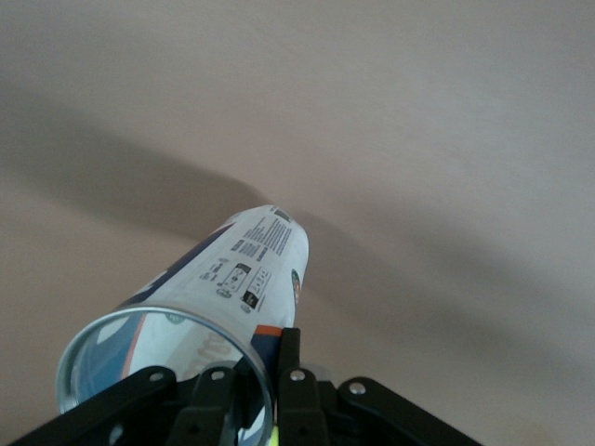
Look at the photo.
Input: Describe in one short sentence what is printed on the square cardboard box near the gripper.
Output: The object near the gripper is a cylindrical container rather than a square box, and it has small print and diagrams on its label.
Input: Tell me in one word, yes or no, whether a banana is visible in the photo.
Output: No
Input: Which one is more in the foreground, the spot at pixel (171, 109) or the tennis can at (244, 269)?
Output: The tennis can at (244, 269)
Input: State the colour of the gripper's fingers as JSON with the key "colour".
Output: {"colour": "black"}
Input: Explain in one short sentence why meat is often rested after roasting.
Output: Resting lets the juices redistribute, so less is lost when the meat is cut.
